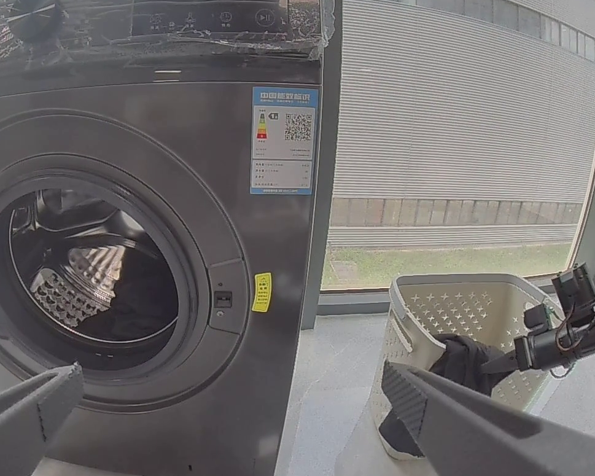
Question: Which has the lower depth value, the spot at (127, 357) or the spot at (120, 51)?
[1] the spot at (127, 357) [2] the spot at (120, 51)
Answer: 2

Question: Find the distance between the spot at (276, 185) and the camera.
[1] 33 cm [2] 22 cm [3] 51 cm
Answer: 1

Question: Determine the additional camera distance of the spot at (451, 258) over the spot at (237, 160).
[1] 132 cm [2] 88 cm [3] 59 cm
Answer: 2

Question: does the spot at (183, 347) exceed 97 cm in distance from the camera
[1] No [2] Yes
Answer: 1

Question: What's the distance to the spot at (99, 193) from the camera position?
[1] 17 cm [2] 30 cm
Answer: 2

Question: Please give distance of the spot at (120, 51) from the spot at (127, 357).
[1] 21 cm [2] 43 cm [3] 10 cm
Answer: 2

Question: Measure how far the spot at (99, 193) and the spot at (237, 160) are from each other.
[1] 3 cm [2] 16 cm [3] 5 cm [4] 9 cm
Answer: 2

